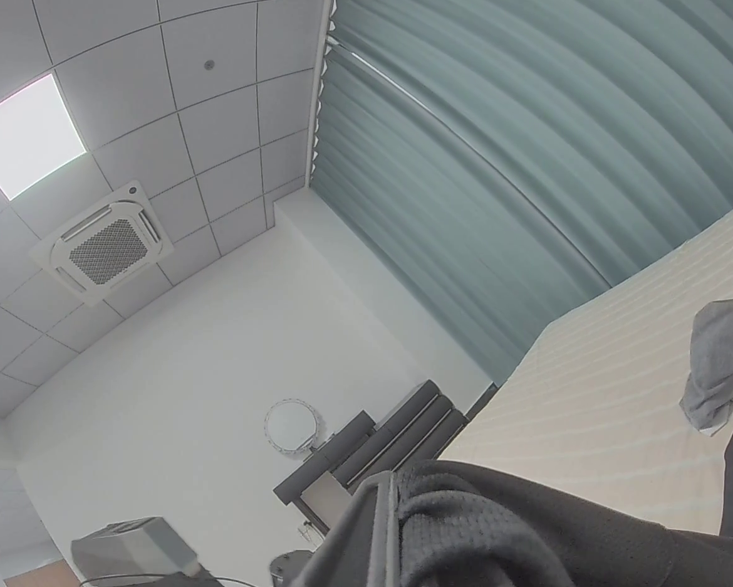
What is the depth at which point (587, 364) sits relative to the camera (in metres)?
0.887

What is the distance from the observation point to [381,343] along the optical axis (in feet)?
10.323

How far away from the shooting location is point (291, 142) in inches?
111.17

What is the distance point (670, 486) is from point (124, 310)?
3761 millimetres

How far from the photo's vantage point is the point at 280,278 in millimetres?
3363

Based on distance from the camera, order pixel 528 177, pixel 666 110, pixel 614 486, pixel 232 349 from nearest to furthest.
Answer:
1. pixel 614 486
2. pixel 666 110
3. pixel 528 177
4. pixel 232 349

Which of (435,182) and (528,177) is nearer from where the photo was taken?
(528,177)

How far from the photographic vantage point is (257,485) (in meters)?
2.535

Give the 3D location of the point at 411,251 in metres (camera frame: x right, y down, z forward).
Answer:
(0.389, -0.365, 2.808)

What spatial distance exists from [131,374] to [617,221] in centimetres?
394.5

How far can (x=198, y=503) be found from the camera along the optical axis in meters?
2.371

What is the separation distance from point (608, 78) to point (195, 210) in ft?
9.727

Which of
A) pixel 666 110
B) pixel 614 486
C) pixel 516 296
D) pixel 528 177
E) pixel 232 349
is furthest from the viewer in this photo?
pixel 232 349

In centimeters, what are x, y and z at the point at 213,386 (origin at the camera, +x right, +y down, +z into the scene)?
(-144.1, 84.5, 282.5)

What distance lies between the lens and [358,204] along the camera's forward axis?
9.910 ft

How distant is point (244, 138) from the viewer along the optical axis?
2410mm

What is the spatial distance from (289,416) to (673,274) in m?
2.937

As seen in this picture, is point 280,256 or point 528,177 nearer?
point 528,177

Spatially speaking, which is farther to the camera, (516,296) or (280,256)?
(280,256)

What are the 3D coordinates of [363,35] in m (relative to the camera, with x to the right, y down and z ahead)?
(-0.047, -1.719, 1.844)

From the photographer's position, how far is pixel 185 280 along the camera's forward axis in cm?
317.5

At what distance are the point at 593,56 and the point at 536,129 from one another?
0.464m

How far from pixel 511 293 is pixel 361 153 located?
162.4cm
